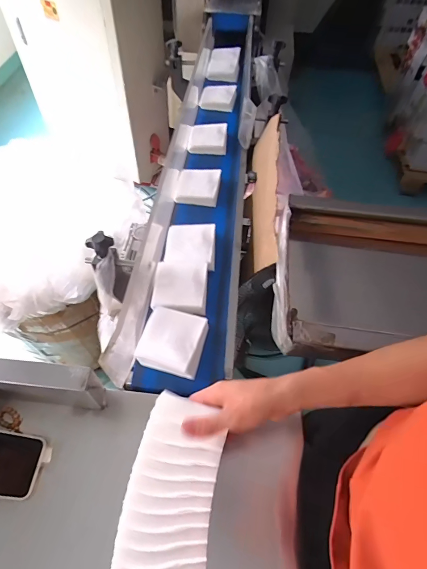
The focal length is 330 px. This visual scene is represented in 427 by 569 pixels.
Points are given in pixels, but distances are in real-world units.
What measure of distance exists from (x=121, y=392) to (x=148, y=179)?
1.755 metres

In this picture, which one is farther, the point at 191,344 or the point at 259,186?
the point at 259,186

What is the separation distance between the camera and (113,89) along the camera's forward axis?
4.948ft

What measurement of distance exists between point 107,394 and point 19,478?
0.151m

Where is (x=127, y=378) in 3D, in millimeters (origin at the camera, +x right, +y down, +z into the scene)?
(-140, 151, 529)

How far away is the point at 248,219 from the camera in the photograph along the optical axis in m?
0.765

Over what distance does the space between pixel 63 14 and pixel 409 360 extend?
180.5 cm

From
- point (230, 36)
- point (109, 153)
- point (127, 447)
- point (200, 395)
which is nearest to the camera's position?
point (200, 395)

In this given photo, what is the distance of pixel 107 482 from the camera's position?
1.532ft

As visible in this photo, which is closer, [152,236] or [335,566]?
[335,566]

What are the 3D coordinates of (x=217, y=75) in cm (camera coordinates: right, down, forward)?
(1.1, -68.6, 108.2)

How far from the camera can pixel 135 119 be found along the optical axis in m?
1.694

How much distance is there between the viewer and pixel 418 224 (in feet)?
2.116

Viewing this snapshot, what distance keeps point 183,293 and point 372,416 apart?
1.065 feet

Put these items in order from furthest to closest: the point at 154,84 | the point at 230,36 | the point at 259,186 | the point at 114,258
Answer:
the point at 154,84
the point at 230,36
the point at 259,186
the point at 114,258

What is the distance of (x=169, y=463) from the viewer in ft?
1.251

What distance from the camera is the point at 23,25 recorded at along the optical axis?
1539 mm

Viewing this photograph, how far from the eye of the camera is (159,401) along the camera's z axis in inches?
16.66

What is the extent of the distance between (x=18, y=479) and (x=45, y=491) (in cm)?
4.1

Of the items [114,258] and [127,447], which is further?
[114,258]

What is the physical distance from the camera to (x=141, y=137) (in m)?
1.782

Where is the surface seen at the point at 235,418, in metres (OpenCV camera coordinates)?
(0.023, 0.151, 0.379)

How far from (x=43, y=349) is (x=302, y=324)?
3.092 feet
